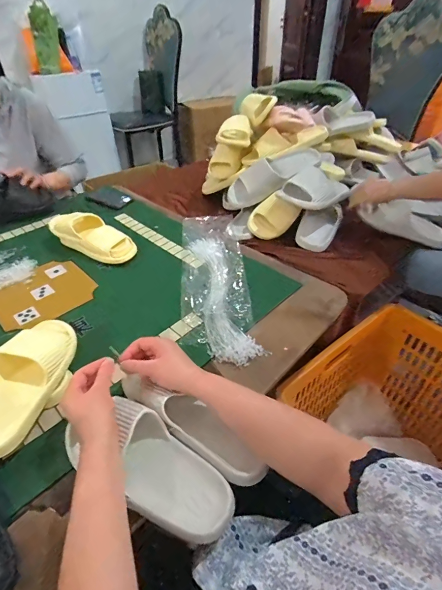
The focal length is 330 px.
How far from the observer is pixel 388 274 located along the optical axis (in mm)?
1005

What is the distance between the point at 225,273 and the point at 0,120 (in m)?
1.032

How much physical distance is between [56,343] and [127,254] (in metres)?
0.361

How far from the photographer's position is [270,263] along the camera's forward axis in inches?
32.90

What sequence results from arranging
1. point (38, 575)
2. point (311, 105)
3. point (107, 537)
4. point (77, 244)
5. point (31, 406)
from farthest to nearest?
point (311, 105), point (77, 244), point (31, 406), point (38, 575), point (107, 537)

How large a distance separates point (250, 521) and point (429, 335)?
673 millimetres

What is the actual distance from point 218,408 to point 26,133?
4.259ft

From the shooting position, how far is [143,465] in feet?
1.446

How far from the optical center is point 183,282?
0.791 m

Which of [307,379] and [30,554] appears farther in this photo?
[307,379]

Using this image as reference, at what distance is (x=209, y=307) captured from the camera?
0.701 m

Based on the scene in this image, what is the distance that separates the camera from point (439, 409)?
95.5 centimetres

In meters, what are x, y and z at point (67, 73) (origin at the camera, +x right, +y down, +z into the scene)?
(-1.067, -1.541, 2.270)

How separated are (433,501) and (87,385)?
0.420 meters

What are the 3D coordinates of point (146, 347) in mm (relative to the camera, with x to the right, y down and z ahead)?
(-117, 82, 512)

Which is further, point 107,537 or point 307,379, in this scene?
point 307,379

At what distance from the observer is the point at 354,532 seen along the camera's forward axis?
324 millimetres

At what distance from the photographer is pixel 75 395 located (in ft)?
1.445

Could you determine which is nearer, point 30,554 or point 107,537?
point 107,537

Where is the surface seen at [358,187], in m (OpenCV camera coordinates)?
(0.515, -0.400, 1.221)

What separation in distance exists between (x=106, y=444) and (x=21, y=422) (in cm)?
16.1

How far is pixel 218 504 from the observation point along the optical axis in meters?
0.414

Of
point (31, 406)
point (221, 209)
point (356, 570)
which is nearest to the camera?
point (356, 570)
